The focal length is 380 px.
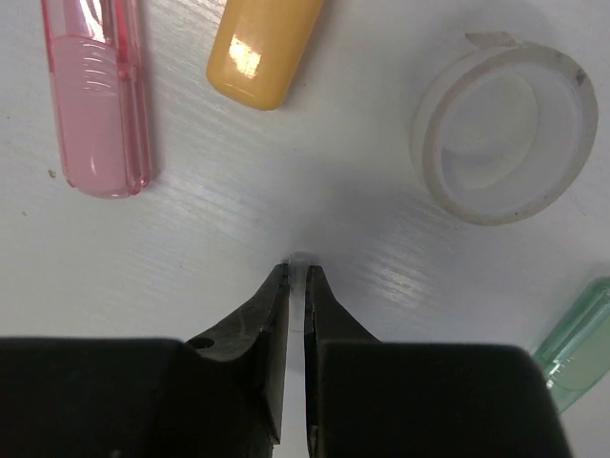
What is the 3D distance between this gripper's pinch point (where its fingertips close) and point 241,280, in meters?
0.024

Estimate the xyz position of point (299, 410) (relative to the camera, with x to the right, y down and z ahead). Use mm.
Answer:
(-7, 92, 186)

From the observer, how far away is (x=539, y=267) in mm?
146

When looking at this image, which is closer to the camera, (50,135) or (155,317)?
(50,135)

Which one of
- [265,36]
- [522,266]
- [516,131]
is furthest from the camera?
[522,266]

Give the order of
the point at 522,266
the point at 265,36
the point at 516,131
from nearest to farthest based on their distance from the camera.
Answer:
the point at 265,36 → the point at 516,131 → the point at 522,266

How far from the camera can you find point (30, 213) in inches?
5.59

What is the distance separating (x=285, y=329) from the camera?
11.6 cm

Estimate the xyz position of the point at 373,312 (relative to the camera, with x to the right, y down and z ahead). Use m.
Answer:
(0.025, 0.036, 0.157)

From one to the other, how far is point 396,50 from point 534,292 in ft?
0.359

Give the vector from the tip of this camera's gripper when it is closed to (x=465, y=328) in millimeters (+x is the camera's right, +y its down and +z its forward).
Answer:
(71, 25, 10)

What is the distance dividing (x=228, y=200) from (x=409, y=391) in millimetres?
115

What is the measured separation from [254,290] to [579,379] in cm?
14.2

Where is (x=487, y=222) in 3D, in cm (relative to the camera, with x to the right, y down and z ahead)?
(5.6, -0.1, 11.9)

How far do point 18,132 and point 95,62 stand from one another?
47 mm

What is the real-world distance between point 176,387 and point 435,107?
107mm

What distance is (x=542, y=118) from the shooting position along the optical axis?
11.8cm

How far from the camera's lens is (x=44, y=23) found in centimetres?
10.6

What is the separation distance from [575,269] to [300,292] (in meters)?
0.109

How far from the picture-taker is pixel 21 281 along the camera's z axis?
156mm

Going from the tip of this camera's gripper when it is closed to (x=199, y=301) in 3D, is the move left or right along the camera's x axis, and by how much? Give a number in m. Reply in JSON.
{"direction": "left", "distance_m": 0.042}

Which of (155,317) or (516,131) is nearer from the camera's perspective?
(516,131)

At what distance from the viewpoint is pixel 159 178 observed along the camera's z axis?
134 millimetres

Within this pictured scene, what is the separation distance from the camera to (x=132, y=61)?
0.111 metres

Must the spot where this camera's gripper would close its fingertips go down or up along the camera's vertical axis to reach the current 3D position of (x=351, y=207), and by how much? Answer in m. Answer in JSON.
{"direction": "up", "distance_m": 0.026}

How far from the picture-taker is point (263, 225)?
14.1cm
